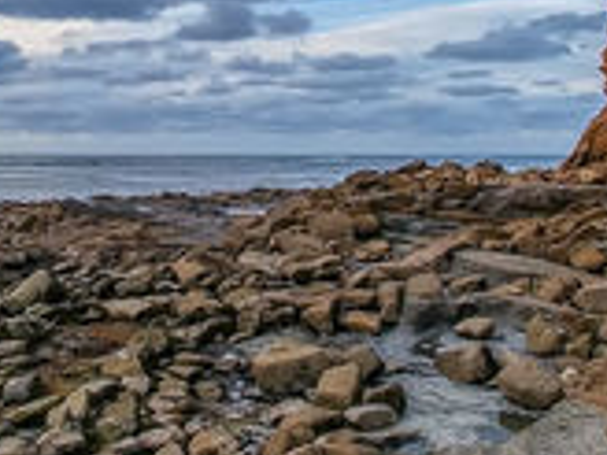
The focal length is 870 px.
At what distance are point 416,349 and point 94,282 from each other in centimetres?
660

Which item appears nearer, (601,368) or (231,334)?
(601,368)

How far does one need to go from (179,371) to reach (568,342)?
14.0 feet

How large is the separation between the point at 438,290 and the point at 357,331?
151cm

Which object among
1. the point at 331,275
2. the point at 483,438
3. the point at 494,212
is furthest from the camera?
the point at 494,212

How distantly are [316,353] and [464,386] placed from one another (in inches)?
59.3

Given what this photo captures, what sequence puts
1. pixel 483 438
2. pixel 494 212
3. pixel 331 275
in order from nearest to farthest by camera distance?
pixel 483 438
pixel 331 275
pixel 494 212

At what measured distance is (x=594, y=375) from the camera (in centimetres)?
851

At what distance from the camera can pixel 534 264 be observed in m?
14.4

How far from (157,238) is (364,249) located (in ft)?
25.1

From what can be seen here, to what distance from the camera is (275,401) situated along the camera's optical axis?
880cm

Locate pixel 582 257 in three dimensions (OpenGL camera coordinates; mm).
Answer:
(4324, -405, -14273)

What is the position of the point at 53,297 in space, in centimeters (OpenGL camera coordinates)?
(-397, -107, -1340)

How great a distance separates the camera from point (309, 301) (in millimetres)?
11857

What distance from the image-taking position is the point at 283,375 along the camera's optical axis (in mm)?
9052

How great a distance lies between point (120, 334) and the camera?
469 inches

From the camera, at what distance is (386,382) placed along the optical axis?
8.77 metres

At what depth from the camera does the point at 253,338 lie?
11.2 meters

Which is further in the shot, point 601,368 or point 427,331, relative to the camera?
point 427,331

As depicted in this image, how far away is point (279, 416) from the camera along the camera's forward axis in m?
8.11

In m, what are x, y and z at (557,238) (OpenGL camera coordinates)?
(4.50, -0.13, -16.33)

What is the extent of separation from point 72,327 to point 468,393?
612cm

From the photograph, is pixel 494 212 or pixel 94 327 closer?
pixel 94 327
